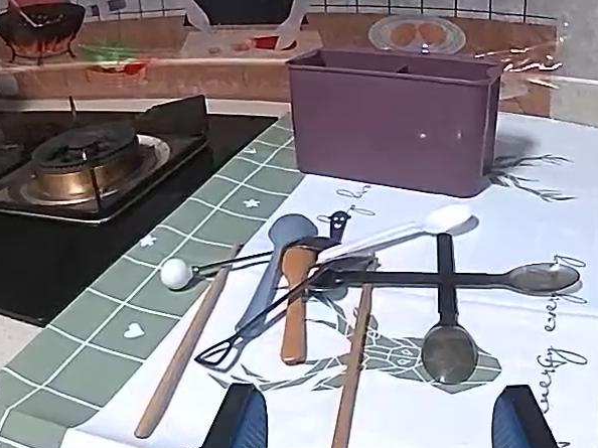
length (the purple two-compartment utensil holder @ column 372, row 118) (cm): 18.7
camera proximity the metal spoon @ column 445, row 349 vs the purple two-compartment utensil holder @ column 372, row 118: metal spoon
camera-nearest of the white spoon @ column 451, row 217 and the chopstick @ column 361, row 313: chopstick
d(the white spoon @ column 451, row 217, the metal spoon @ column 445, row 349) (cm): 16.3
